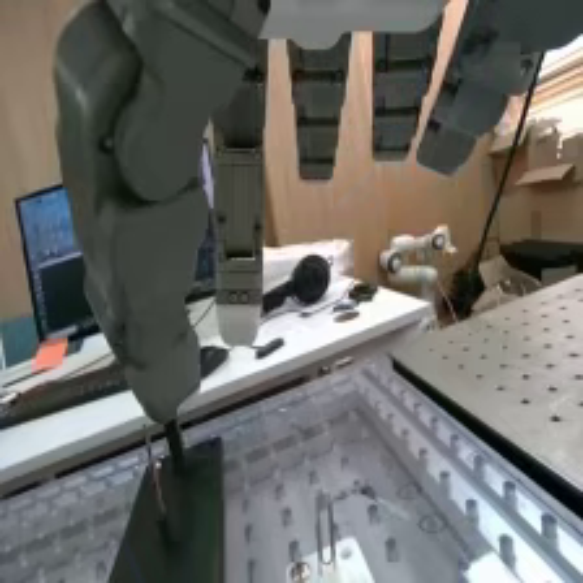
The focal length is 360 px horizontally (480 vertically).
From the camera's point of view, is the spot at pixel [271, 360] more than 100 centimetres away? Answer: no
The dark upright block at [180, 514] and the spot at pixel [438, 560]: distance? I need it in cm. Answer: about 16.4 centimetres
dist the spot at pixel [378, 173] to the spot at pixel [271, 360]? I need it in cm. Answer: about 227.1 centimetres
Would you say the spot at pixel [438, 560] or the dark upright block at [180, 514] is farther from the camera? Answer: the dark upright block at [180, 514]
What's the camera's distance to the spot at pixel [378, 173]? I need it in cm. Answer: about 271.9 centimetres
What's the camera depth reading for the spot at pixel [370, 534]? I need it in cm. Answer: about 19.8 centimetres
Less than 120 centimetres from the camera: is that where the spot at pixel [495, 230] is? Answer: no
Based on this photo, what's the distance between the spot at pixel [389, 173] and the spot at pixel [370, 534]? I need it in cm. Answer: about 278.3 centimetres
